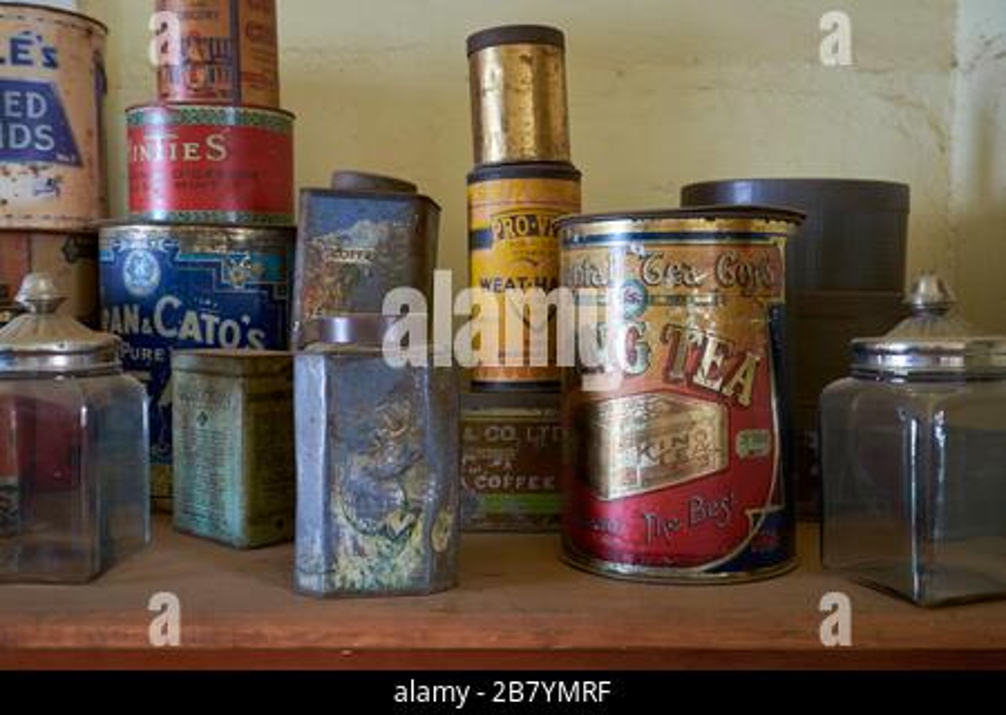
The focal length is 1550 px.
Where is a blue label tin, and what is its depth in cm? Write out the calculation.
Pixel: (191, 307)
Edges: (150, 492), (231, 229)
Apparent size = sqrt((231 - 150)^2 + (492 - 229)^2) = 275 px
Physical size: about 18.5 cm
Depth = focal length * physical size / apparent size = 1550 * 18.5 / 275 = 104.3 cm
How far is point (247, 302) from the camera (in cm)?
104.5
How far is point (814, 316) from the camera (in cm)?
102.7
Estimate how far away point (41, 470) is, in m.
0.937
